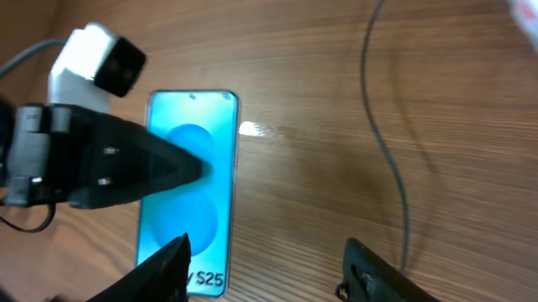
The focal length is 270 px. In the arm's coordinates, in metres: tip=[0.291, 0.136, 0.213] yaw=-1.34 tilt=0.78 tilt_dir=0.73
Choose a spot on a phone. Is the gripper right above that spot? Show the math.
Phone: at (193, 116)
Going straight down, the gripper lands at: (355, 228)
Gap right in the image ≈ -0.085 m
Gap up in the image ≈ 0.083 m
Image right, in the arm's axes = (cos(yaw), sin(yaw)) = (cos(-1.34), sin(-1.34)) = (0.229, -0.973)
Image up, in the arm's axes = (-sin(yaw), cos(yaw)) = (0.973, 0.229)
Move = gap right * image right + gap up * image up = -0.085 * (0.229, -0.973) + 0.083 * (0.973, 0.229) = (0.061, 0.102) m
New position = tip + move = (0.291, 0.136) + (0.061, 0.102) = (0.352, 0.238) m
Length of the move = sqrt(0.061^2 + 0.102^2) = 0.119 m
Lined up (within 0.02 m)? 0.119 >= 0.02, so no
